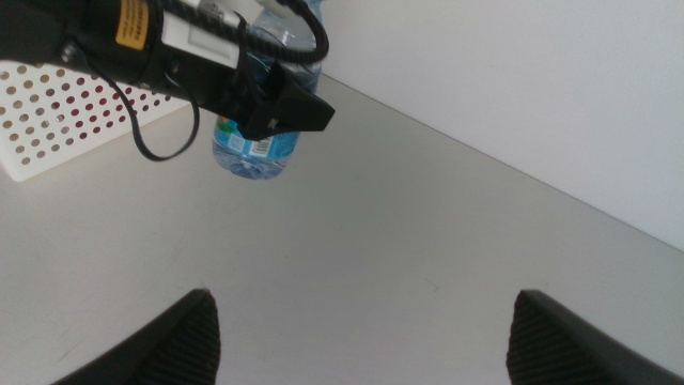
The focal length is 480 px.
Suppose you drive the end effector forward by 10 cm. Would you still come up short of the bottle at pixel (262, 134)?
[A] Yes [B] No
[A] Yes
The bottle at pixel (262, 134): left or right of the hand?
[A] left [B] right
[A] left
